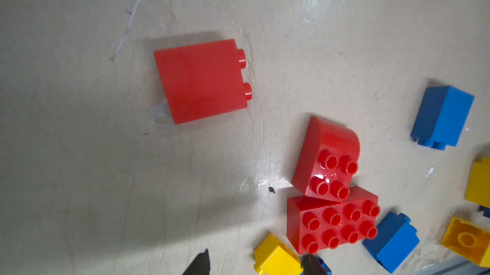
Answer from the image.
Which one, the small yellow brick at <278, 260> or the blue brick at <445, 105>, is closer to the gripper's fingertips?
the small yellow brick
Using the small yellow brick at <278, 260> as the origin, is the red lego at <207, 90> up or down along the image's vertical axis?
up
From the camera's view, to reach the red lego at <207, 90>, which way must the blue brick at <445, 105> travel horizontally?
left
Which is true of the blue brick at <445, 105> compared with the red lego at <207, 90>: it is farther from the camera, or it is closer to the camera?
farther
